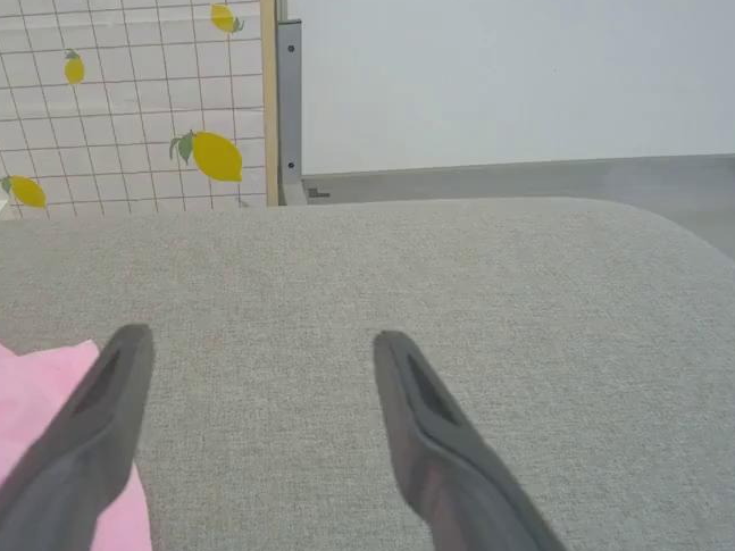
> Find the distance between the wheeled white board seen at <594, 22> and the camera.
108.4 cm
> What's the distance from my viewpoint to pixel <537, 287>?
36.7 cm
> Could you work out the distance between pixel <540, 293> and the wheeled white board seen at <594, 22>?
90.1 cm
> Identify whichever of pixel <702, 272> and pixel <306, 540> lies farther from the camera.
Pixel <702, 272>
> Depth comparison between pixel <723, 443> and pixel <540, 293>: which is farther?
Pixel <540, 293>
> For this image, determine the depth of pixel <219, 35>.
78.9 cm
